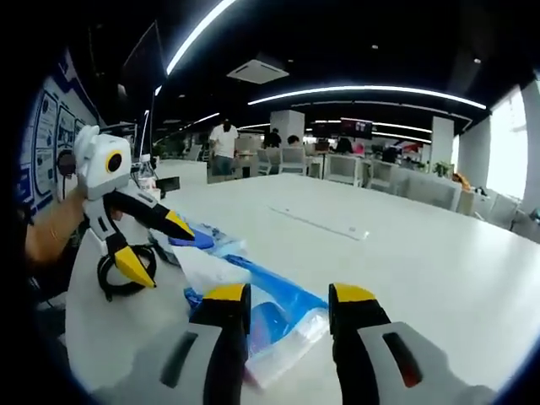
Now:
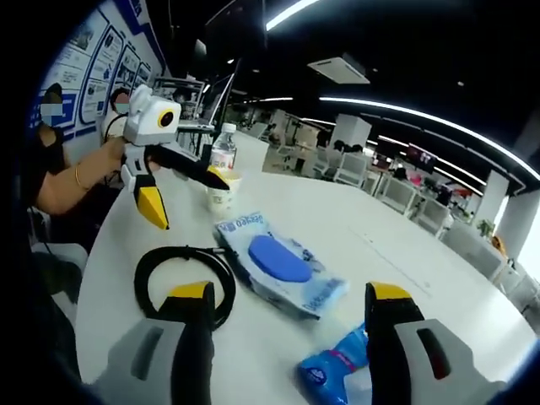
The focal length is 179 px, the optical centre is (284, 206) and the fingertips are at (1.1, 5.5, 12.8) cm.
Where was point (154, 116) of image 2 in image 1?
[101, 164]
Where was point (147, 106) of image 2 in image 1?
[92, 152]
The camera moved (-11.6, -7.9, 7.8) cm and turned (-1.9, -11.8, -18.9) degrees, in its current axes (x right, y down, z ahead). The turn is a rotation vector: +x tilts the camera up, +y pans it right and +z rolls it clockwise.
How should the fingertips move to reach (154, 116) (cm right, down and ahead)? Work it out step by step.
Same point in image 1: (101, 164)
Lens distortion: too large to triangulate
Depth ≈ 15.8 cm
Right of the camera ≈ -16.1 cm
Down from the camera ≈ -11.1 cm
From the fingertips = (right, down, depth) - fingertips = (-16.1, -11.1, 15.8) - (1.1, 5.5, 12.8) = (-17.2, -16.6, 3.0) cm
Between the fingers? no
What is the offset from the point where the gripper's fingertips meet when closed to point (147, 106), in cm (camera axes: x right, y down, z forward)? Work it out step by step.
Same point in image 1: (92, 152)
Lens distortion: too large to triangulate
Depth ≈ 14.6 cm
Right of the camera ≈ -17.0 cm
Down from the camera ≈ -12.3 cm
From the fingertips = (right, down, depth) - fingertips = (-17.0, -12.3, 14.6) - (1.1, 5.5, 12.8) = (-18.1, -17.8, 1.8) cm
Between the fingers? no
